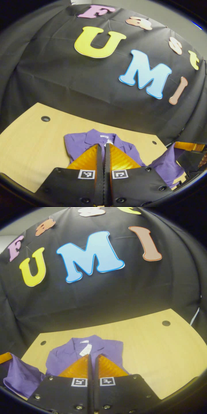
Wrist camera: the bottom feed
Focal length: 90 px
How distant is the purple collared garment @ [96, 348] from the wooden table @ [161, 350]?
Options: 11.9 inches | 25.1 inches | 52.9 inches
11.9 inches
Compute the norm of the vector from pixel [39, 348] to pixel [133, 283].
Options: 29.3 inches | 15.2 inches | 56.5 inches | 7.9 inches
29.3 inches
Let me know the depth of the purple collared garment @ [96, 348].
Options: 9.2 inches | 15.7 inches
15.7 inches
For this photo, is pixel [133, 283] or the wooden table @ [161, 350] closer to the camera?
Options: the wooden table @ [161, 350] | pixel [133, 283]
the wooden table @ [161, 350]
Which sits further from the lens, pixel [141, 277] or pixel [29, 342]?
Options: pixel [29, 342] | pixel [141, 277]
pixel [29, 342]
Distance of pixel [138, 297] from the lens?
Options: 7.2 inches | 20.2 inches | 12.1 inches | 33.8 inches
20.2 inches
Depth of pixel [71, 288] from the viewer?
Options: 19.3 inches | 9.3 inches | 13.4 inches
19.3 inches
